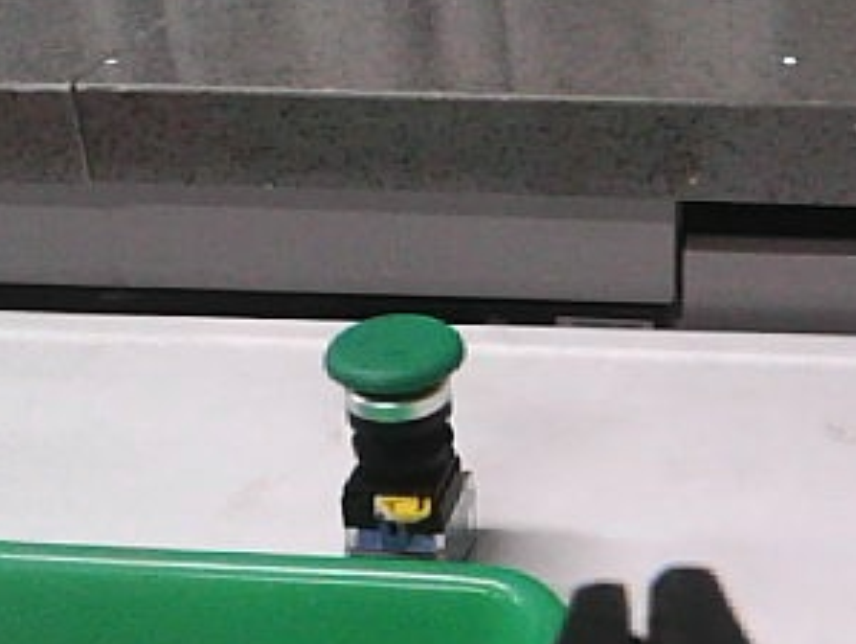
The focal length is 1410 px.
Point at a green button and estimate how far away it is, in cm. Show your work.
Location: (389, 357)
Opposite edges: (328, 355), (463, 355)
Apparent size = 463 - 328 = 135 px
Physical size ≈ 3.7 cm
Depth = focal length × physical size / apparent size = 1410 × 3.7 / 135 = 38.6 cm
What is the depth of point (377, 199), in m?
0.548
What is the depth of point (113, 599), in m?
0.384
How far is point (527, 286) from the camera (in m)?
0.565
